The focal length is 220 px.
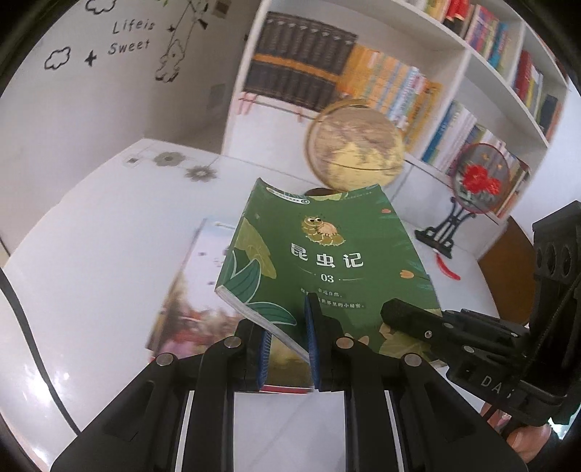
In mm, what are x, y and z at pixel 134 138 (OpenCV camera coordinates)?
(-1265, -851, 1361)

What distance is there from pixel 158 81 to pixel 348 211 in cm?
201.7

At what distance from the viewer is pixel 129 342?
0.198 metres

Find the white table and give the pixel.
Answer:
(91, 254)

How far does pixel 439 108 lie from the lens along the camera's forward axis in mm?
394

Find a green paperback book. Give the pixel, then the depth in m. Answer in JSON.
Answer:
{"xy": [327, 261], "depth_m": 0.178}

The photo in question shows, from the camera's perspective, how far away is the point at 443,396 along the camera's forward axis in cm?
4.5

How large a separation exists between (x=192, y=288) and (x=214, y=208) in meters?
0.211

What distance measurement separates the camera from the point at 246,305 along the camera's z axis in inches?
3.74

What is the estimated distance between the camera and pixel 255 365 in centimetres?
7.3

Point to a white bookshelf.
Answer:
[468, 69]

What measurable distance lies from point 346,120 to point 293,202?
0.776 feet

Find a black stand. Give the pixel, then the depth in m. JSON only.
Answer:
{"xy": [445, 232], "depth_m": 0.544}

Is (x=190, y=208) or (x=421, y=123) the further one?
(x=421, y=123)

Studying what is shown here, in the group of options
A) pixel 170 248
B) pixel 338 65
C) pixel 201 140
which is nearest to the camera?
pixel 170 248

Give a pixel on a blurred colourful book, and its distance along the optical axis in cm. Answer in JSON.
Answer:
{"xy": [189, 291], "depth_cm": 23.5}

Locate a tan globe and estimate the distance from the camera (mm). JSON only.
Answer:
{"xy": [354, 145], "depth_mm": 338}

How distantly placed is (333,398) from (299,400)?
47mm

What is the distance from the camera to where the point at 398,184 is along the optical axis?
559 mm

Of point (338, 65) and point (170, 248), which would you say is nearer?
point (170, 248)

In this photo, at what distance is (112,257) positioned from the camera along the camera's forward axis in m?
0.265

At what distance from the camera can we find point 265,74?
42.4cm

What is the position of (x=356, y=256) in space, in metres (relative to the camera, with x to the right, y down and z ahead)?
(0.060, 0.013, 0.189)
